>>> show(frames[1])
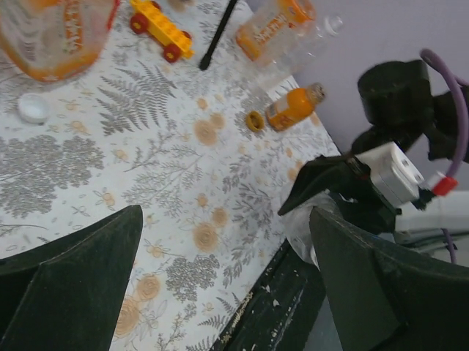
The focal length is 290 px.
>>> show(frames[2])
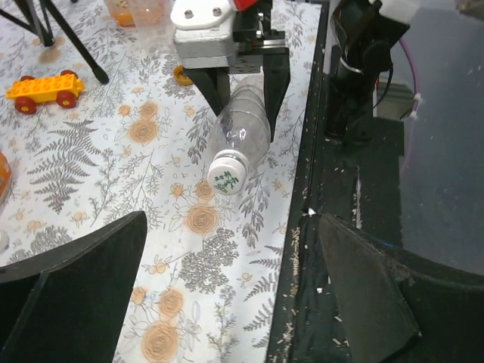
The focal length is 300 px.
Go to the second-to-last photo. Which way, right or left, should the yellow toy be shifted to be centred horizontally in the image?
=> right
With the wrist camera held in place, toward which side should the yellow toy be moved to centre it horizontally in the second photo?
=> right
